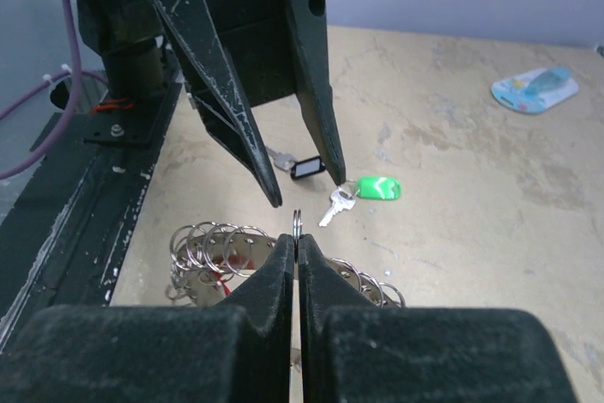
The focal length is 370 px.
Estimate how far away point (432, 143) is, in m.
0.454
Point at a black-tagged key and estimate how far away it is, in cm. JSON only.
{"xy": [305, 168], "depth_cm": 39.0}
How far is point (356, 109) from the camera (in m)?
0.485
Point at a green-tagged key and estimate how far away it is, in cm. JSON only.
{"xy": [377, 188], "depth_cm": 38.4}
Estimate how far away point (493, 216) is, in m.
0.386
